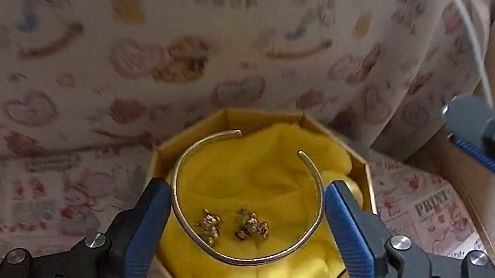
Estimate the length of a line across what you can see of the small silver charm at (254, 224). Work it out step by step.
Real size ≈ 1.5 cm
Edge pixels: (239, 224), (268, 224)
Size in the image = 268 − 239 = 29 px
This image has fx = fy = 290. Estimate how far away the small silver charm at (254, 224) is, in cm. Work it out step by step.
Depth = focal length × real size ÷ size in the image = 290 × 1.5 ÷ 29 = 15.0 cm
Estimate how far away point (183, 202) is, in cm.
14.5
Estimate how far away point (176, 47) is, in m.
0.14
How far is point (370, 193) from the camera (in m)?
0.14
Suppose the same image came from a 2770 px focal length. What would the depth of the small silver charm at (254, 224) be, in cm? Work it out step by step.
Depth = focal length × real size ÷ size in the image = 2770 × 1.5 ÷ 29 = 143.3 cm
